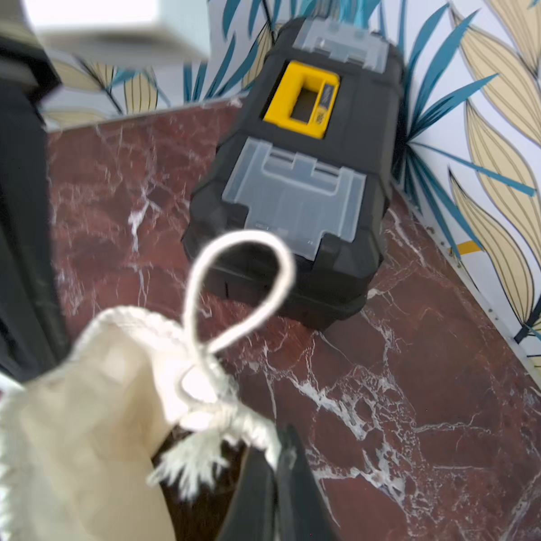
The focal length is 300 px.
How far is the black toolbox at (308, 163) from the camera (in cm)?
31.9
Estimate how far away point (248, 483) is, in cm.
6.9
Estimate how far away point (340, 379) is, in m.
0.402
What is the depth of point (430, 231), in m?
0.561
